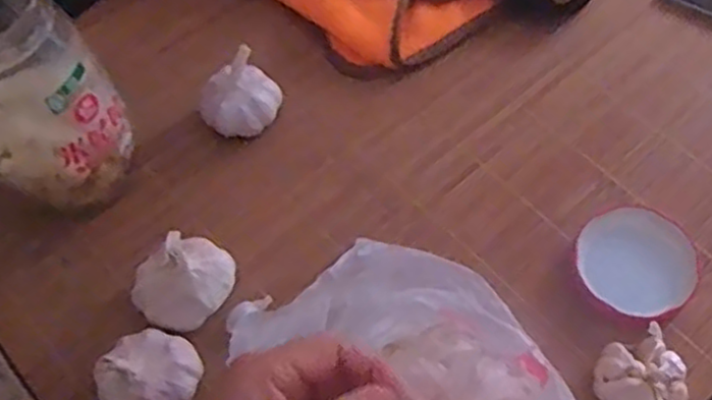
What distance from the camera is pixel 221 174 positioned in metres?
0.545

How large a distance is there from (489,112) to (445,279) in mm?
202

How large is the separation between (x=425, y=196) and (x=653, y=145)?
0.178m

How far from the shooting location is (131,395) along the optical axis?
42.6 cm

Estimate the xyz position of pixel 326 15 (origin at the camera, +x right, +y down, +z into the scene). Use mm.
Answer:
(-21, -145, 590)

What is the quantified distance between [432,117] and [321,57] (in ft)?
0.334

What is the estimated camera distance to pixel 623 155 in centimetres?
52.0

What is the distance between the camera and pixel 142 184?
0.546 m

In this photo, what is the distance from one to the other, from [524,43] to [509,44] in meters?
0.012

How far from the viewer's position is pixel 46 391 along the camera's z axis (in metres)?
0.471

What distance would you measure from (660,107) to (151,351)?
1.331ft

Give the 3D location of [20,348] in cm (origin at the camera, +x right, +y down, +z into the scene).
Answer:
(-21.0, 9.6, 48.4)

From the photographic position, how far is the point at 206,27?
637 millimetres

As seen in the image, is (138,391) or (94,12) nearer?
(138,391)

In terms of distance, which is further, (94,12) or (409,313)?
(94,12)

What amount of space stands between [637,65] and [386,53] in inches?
7.94

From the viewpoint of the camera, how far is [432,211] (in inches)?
19.96

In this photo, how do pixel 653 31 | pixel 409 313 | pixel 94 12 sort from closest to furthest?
1. pixel 409 313
2. pixel 653 31
3. pixel 94 12

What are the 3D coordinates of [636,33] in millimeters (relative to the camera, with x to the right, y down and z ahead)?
(233, -139, 584)

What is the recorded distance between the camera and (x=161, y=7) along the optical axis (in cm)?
64.8

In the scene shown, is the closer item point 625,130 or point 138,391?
point 138,391

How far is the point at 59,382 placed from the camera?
0.472 metres

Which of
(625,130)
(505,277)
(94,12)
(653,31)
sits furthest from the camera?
(94,12)
